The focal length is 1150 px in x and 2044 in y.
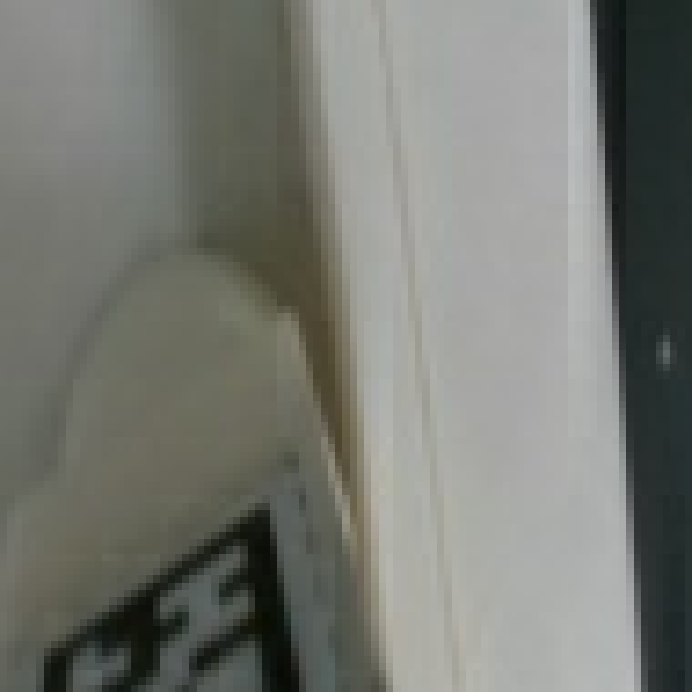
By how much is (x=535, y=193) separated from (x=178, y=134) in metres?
0.043

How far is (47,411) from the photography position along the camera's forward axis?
14.0 cm

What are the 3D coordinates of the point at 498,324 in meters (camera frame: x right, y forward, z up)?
(0.016, 0.122, 0.001)

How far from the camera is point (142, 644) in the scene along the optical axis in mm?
91

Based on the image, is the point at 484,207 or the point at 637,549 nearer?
the point at 484,207

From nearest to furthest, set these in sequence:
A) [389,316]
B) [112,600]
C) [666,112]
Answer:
[112,600] → [389,316] → [666,112]

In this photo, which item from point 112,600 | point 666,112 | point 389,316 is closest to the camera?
point 112,600

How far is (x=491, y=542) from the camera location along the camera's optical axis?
127 mm

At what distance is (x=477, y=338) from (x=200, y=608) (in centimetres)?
4.1

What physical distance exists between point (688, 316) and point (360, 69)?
0.064 meters

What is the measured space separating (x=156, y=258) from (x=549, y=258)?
0.047m

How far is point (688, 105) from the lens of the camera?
0.507 ft

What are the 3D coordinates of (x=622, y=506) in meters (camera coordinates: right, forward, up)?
(0.030, 0.129, -0.010)

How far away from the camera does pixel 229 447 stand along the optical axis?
0.355 feet

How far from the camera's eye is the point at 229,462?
0.106 meters

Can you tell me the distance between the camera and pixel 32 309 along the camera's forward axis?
0.137 meters

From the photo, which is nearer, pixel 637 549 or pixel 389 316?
pixel 389 316

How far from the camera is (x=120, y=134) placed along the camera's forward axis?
0.136 meters

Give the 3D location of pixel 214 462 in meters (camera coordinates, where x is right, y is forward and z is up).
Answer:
(-0.012, 0.107, -0.006)

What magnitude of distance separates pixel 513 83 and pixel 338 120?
0.059 ft

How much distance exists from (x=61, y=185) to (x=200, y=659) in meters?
0.059

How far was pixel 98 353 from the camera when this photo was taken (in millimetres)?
137
